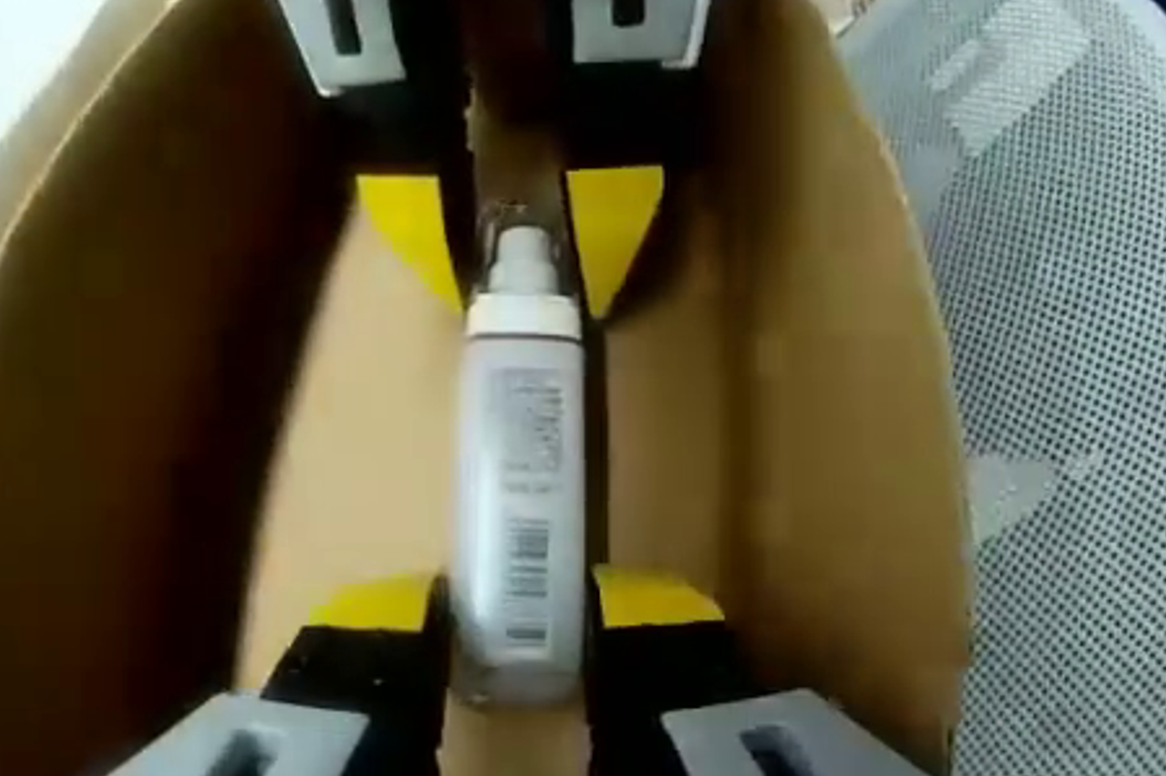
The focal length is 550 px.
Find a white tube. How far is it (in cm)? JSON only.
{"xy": [515, 580], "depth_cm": 10.4}
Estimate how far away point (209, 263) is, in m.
0.132
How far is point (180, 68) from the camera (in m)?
0.106
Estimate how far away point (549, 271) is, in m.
0.142
